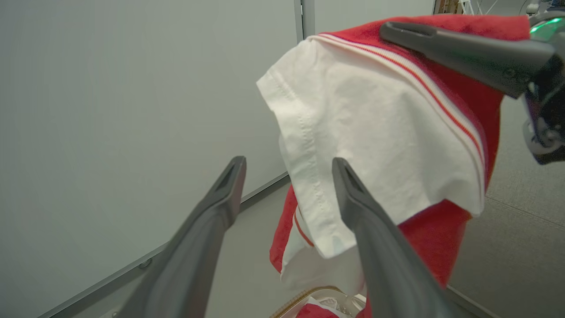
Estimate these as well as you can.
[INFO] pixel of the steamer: not found
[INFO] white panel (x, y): column 374, row 123
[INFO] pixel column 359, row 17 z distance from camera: 838 millimetres
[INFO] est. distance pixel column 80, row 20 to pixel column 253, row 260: 687 millimetres
